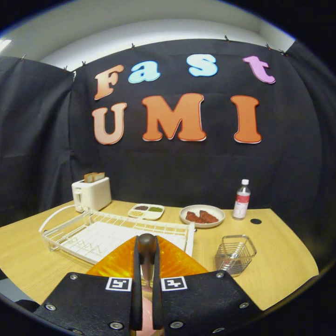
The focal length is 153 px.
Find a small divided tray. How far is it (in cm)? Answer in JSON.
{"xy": [146, 211], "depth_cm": 67.9}
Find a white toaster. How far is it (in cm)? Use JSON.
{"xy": [91, 193], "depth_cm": 62.0}
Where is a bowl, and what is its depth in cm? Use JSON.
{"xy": [202, 216], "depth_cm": 58.8}
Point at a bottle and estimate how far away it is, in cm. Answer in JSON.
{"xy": [242, 200], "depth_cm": 52.6}
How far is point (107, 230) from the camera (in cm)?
49.0
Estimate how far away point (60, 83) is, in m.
0.876
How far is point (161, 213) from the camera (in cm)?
64.8
